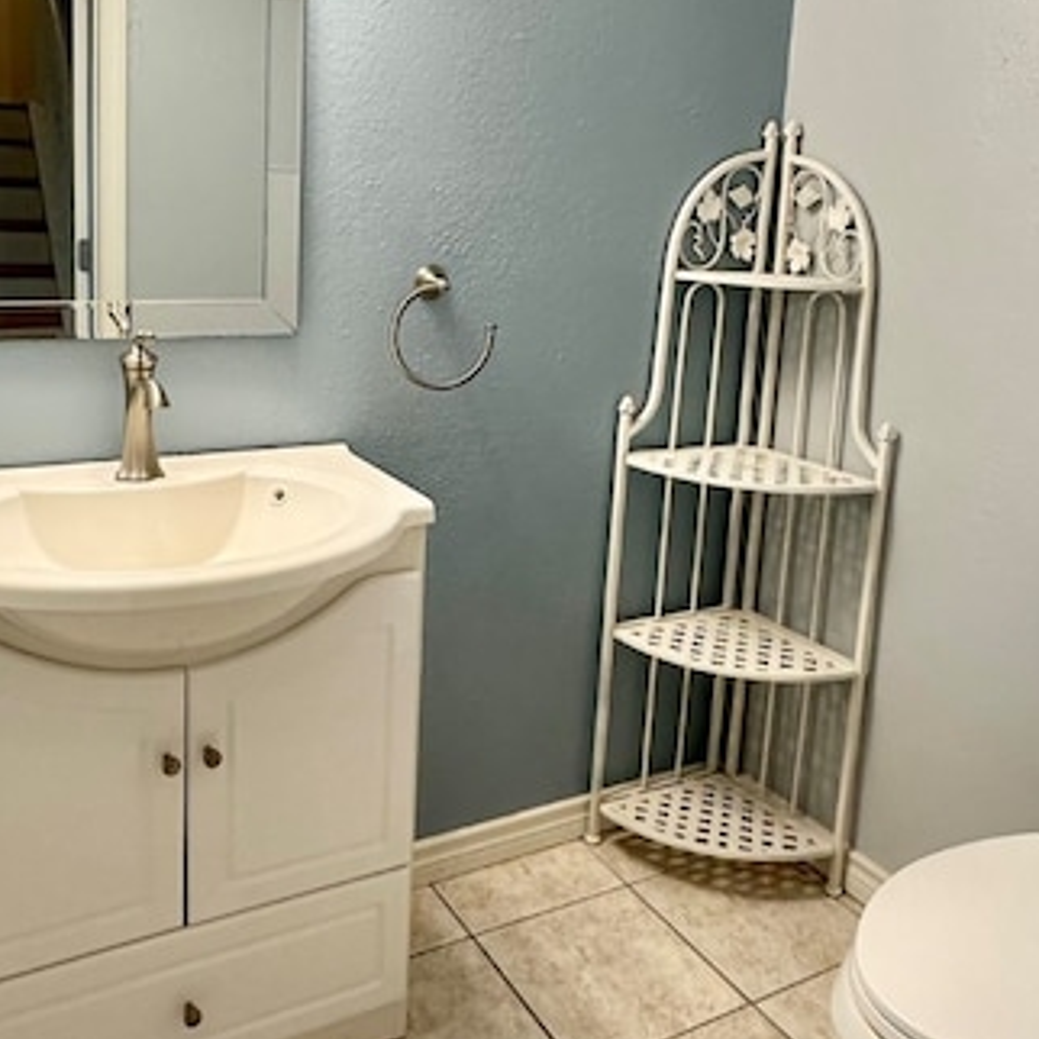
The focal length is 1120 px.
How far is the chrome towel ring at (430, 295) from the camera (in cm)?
188.8
